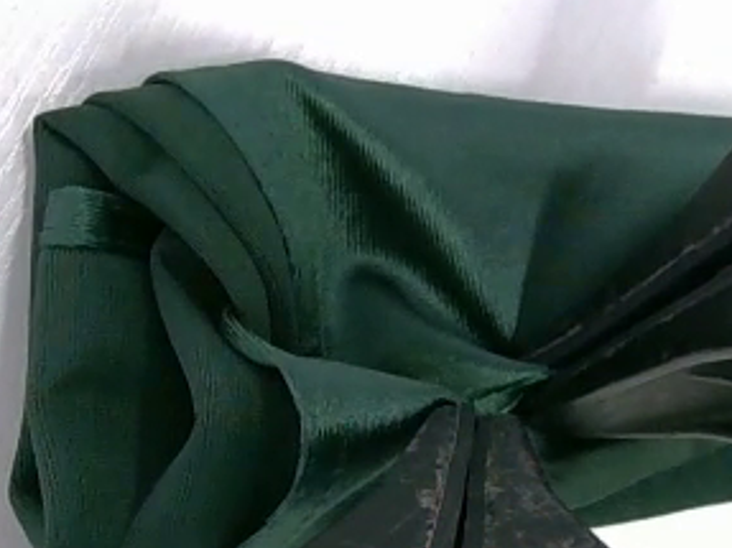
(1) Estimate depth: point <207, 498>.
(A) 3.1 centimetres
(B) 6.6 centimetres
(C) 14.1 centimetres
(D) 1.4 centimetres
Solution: (C)
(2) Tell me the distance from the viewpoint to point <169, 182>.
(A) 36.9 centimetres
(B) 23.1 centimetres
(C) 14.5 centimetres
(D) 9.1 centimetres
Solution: (C)
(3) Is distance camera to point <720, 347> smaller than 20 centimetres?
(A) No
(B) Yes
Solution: (B)
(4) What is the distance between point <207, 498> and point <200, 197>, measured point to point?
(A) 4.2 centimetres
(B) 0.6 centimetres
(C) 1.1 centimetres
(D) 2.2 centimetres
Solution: (A)
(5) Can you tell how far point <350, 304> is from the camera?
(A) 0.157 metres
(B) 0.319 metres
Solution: (A)
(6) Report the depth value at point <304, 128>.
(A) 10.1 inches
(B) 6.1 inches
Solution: (B)
